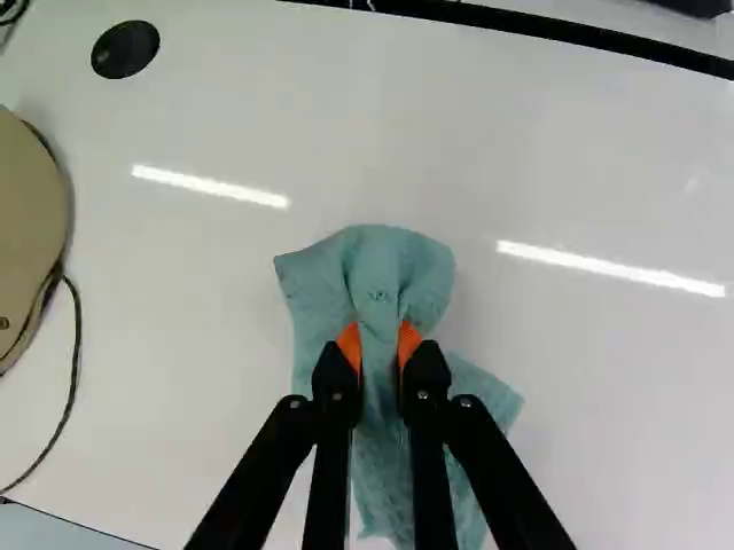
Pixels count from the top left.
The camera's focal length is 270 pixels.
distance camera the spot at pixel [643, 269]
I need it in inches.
approx. 10.7 inches

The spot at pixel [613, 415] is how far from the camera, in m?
approx. 0.249 meters

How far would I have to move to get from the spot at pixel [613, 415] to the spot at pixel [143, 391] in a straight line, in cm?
approx. 44.0 centimeters

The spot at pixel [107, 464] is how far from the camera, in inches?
approx. 9.6 inches

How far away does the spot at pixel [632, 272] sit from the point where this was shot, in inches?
approx. 10.7 inches

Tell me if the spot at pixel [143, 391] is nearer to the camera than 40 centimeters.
yes

